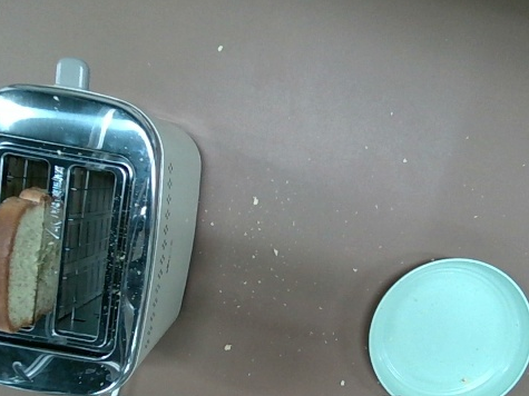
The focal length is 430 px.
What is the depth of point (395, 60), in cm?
49.0
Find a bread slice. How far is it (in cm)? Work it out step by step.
Pixel: (18, 277)
Opposite edges: (14, 332), (25, 189)
Span in pixels = √((25 − 14)² + (332 − 189)²) = 143 px
Physical span ≈ 10.7 cm
Distance from the camera = focal length × physical span / span in pixels = 430 × 10.7 / 143 = 32.2 cm
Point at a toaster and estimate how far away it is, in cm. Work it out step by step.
Pixel: (117, 168)
Opposite edges: (59, 393), (90, 92)
Span in pixels = √((90 − 59)² + (393 − 92)²) = 303 px
Physical span ≈ 24.4 cm
Distance from the camera = focal length × physical span / span in pixels = 430 × 24.4 / 303 = 34.6 cm
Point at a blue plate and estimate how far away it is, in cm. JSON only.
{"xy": [451, 335], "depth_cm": 53.0}
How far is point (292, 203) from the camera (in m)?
0.51
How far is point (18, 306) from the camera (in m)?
0.31
